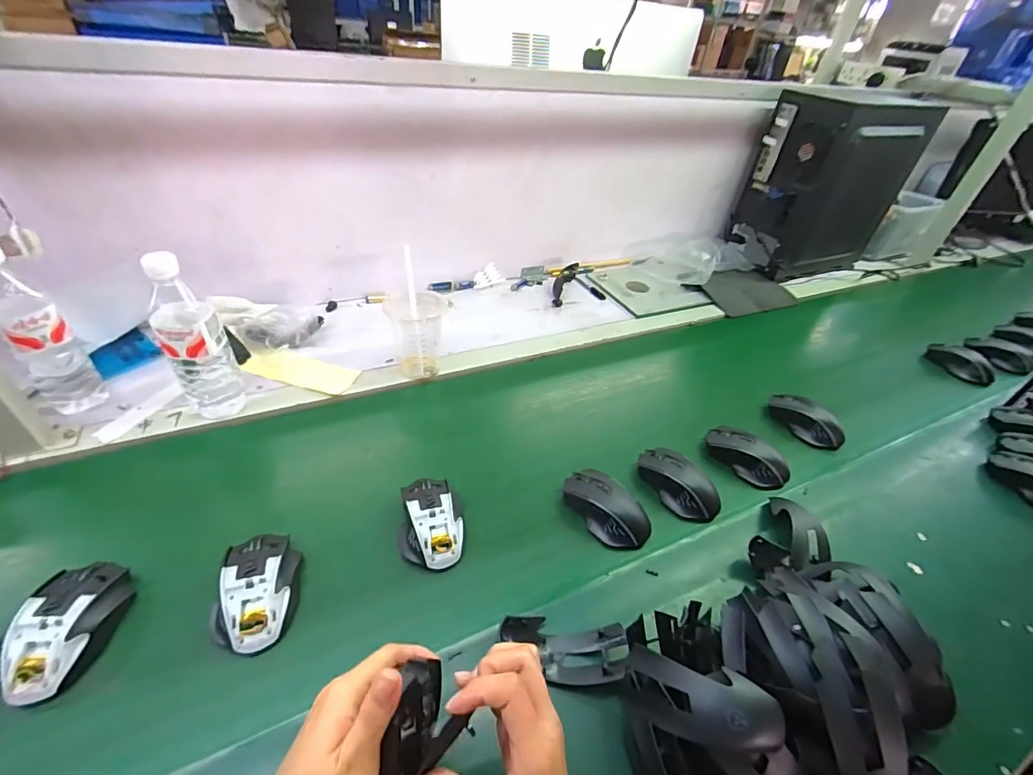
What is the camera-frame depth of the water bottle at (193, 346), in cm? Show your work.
Edge pixels: (145, 253), (234, 415)
Physical size parallel to the image plane ≈ 23.7 cm
Apparent size = √((234 - 145)² + (415 - 253)²) = 185 px
Focal length ≈ 450 px
Distance = focal length · physical size / apparent size = 450 · 23.7 / 185 = 57.6 cm
